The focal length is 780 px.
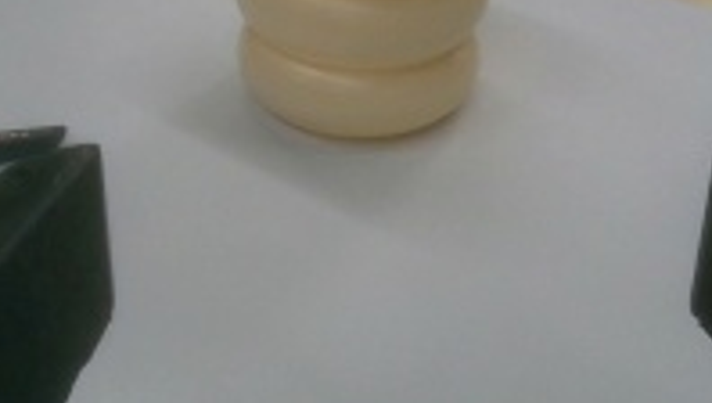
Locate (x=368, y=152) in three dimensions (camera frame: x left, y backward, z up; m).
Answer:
(-0.005, -0.312, 0.020)

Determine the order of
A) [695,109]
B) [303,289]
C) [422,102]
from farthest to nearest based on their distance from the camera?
[695,109], [422,102], [303,289]

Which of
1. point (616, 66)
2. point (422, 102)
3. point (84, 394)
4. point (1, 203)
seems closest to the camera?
point (1, 203)

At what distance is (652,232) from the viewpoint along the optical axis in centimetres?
28.3

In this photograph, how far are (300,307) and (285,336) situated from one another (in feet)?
0.041

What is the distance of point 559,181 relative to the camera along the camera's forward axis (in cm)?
30.3

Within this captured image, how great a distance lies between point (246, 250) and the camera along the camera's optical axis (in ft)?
0.880

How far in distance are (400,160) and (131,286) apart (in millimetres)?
115

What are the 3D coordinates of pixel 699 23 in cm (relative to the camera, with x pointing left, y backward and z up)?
(-18.0, -40.8, 9.4)

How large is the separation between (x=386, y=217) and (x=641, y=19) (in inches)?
8.36

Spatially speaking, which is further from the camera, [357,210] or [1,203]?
[357,210]

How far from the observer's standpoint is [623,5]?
1.377 ft

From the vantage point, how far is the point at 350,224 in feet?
0.918

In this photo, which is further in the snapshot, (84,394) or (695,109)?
(695,109)

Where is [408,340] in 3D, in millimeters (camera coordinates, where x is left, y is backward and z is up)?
(-16, -242, -41)

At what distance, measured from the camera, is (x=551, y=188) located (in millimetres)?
299

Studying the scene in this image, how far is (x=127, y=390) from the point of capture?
0.735 feet

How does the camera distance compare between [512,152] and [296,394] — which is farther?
[512,152]

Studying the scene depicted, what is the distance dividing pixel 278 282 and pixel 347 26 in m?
0.094

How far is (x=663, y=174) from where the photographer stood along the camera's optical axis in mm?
308

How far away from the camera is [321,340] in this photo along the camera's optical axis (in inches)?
9.48

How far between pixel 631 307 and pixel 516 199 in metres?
0.059

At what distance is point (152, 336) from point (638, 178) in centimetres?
19.0
